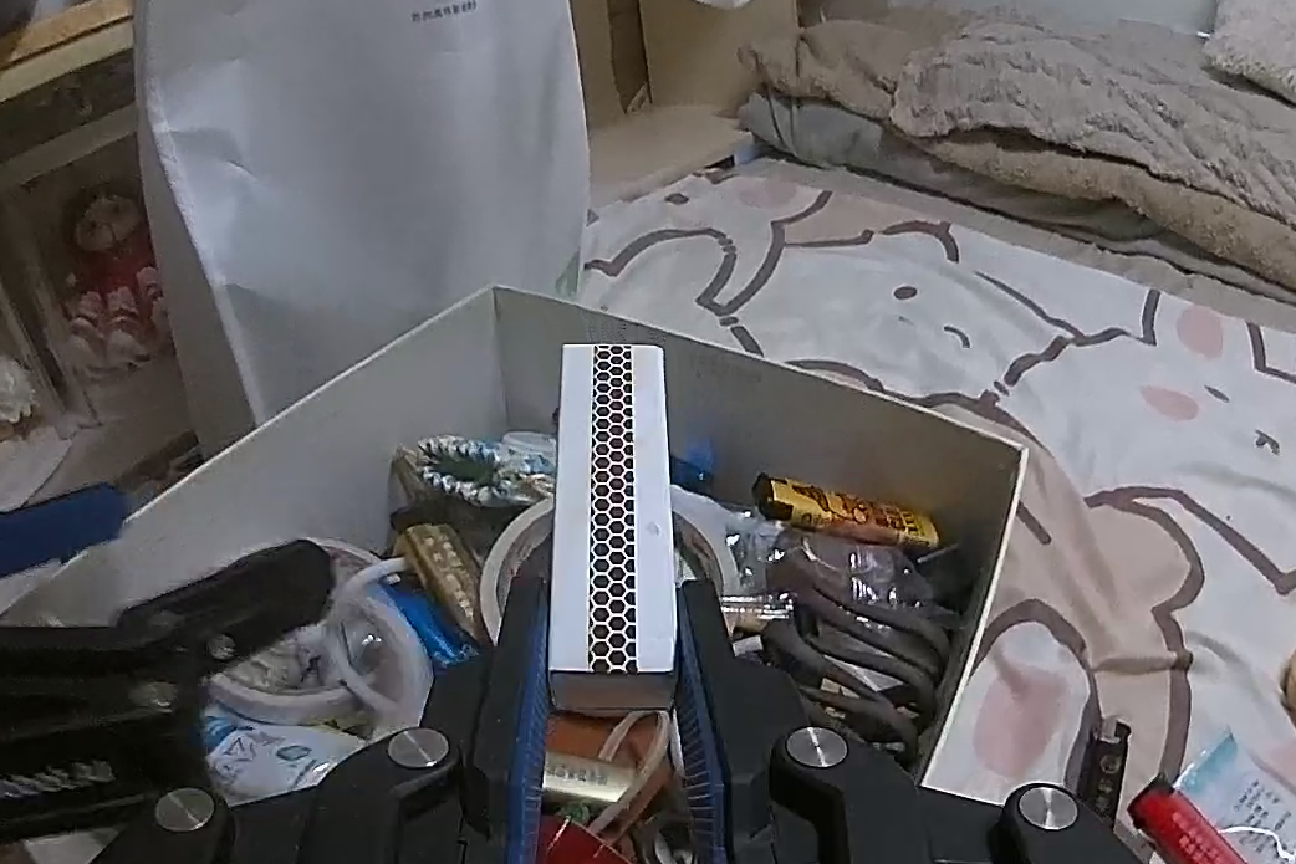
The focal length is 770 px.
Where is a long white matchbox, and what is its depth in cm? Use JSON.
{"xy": [613, 511], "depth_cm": 12.1}
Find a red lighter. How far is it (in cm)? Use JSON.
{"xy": [1204, 834], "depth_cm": 19.9}
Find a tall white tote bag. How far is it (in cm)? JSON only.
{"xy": [358, 88], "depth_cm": 31.2}
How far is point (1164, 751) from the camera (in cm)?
24.9
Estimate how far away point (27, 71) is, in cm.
30.9
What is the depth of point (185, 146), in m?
0.27
